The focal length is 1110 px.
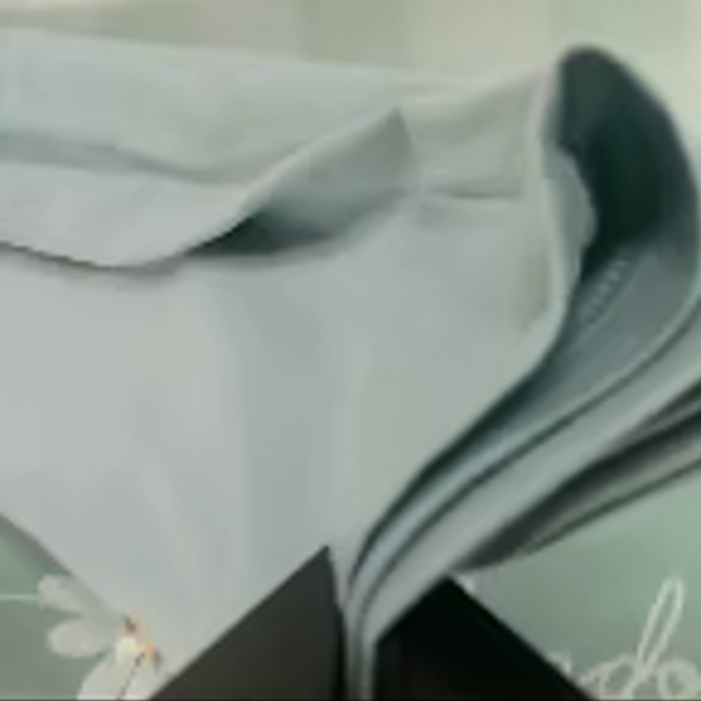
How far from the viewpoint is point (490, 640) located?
150mm

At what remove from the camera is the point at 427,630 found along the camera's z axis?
15.2 centimetres

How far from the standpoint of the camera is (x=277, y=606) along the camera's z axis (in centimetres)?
15.9

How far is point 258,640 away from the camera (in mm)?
147
